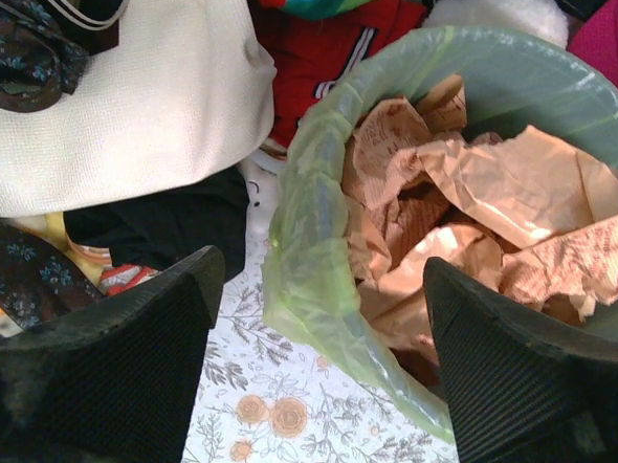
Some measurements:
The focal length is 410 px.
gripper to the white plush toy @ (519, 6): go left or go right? Pretty sure it's right.
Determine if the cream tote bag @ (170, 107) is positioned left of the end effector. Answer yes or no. Yes.
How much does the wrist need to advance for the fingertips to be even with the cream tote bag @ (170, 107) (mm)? 188 millimeters in the pointing direction.
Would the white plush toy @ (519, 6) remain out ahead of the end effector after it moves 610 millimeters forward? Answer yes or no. No.
